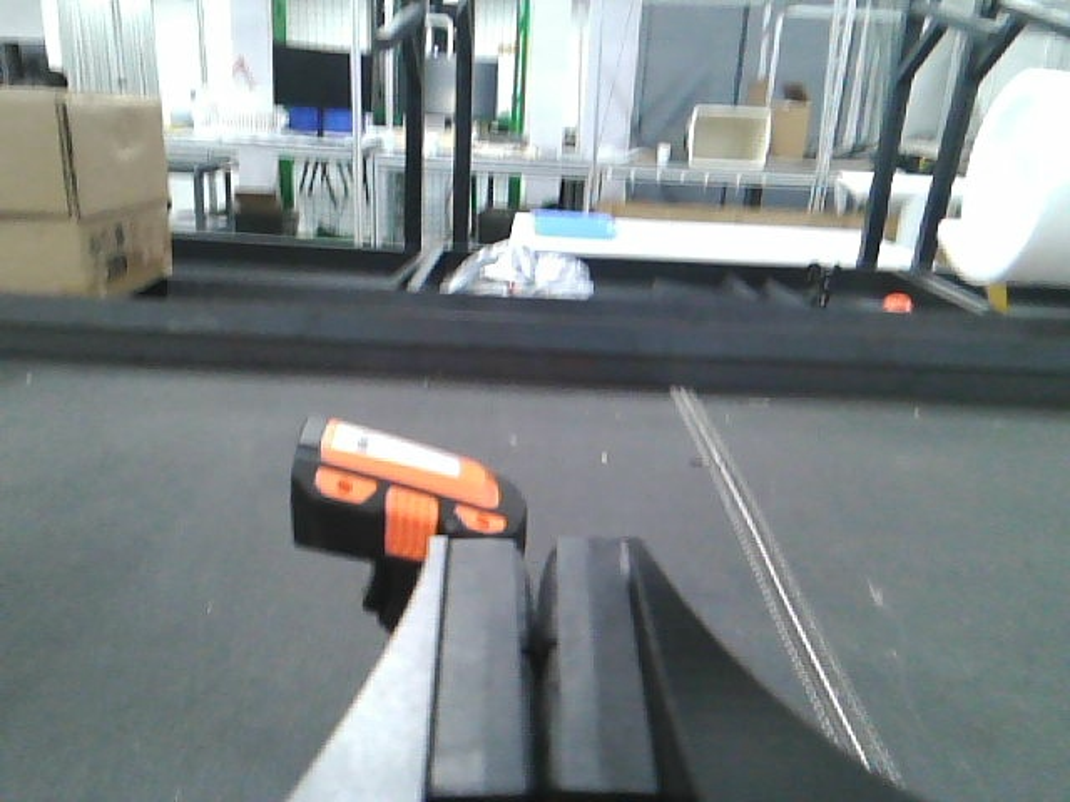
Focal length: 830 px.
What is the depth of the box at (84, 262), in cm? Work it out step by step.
Physical size ≈ 9.0 cm
Edge pixels: (81, 220), (88, 295)
Size in the image = √((88 − 81)² + (295 − 220)²) = 75 px
Depth = focal length × physical size ÷ size in the image = 830 × 9.0 ÷ 75 = 99.6 cm
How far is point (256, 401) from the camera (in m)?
0.883
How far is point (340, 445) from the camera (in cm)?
33.9
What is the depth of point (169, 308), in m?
0.962
